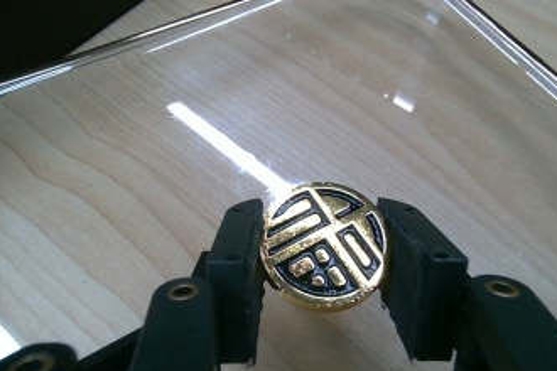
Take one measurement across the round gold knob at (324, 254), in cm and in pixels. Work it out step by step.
Physical size ≈ 3.2 cm
Edge pixels: (324, 182), (324, 309)
Apparent size = 309 − 182 = 127 px
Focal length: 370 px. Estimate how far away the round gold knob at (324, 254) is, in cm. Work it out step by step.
Depth = focal length × physical size ÷ apparent size = 370 × 3.2 ÷ 127 = 9.3 cm
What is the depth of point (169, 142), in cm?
16.2
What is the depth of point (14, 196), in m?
0.150
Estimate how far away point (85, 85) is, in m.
0.174
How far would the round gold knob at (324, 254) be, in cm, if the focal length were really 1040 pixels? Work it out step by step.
Depth = focal length × physical size ÷ apparent size = 1040 × 3.2 ÷ 127 = 26.2 cm
